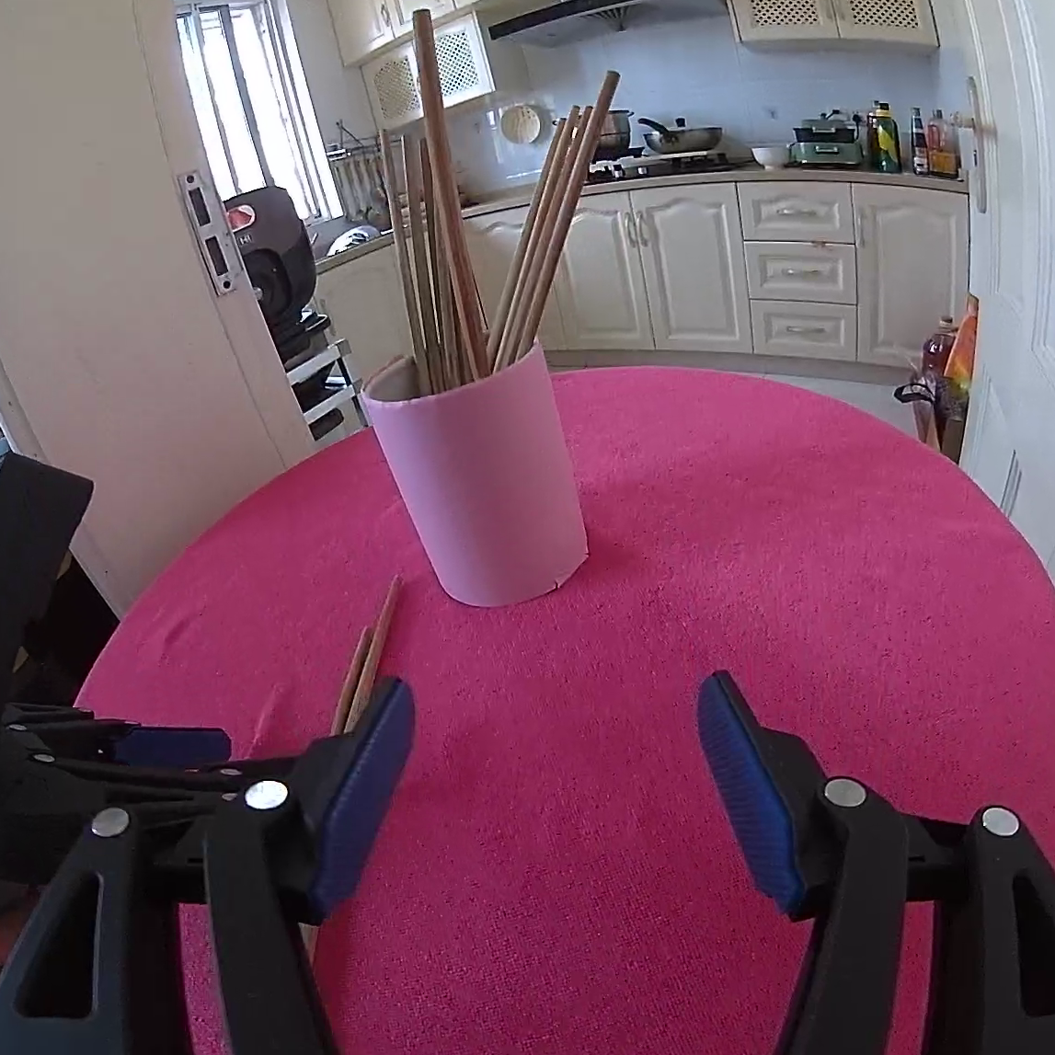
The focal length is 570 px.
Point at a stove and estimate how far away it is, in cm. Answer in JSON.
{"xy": [636, 164], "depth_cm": 187.9}
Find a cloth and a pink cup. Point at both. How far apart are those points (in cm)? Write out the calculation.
Cloth: pixel (555, 969), depth ~ 13.3 cm
Pink cup: pixel (478, 459), depth ~ 22.3 cm
Difference across the image ~ 16.3 cm
Depth difference = 22.3 - 13.3 = 9.0 cm
Straight-line distance = sqrt(difference across the image**2 + depth difference**2) = sqrt(16.3**2 + 9.0**2) = 18.6 cm
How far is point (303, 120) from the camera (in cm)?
200.4
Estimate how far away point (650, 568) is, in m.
0.27
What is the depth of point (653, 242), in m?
1.93
